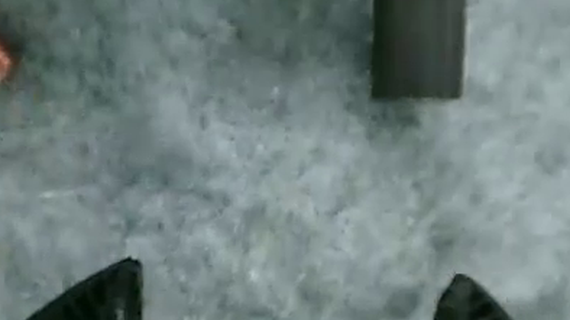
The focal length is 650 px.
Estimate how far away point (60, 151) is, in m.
0.139
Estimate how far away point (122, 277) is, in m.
0.114
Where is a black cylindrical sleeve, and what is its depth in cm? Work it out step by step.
Location: (418, 9)
Edges: (373, 6), (464, 8)
Size in pixels = sqrt((464 - 373)^2 + (8 - 6)^2) = 91 px
True size: about 1.7 cm
Depth = focal length * true size / size in pixels = 650 * 1.7 / 91 = 12.1 cm
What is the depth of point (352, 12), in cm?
13.7
